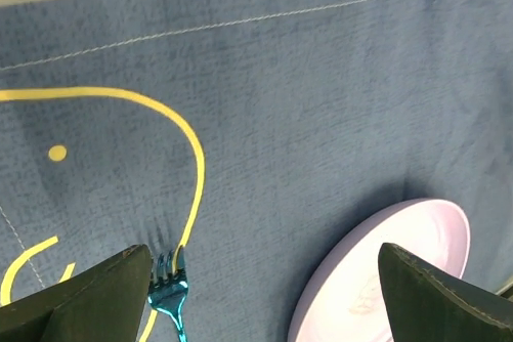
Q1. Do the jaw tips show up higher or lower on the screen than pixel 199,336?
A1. In the image, the jaw tips appear higher than pixel 199,336.

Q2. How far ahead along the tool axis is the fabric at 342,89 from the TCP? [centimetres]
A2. About 11.6 cm.

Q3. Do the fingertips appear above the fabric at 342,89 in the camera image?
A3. No.

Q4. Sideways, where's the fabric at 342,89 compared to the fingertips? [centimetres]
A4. Probably 4.5 cm to the right.

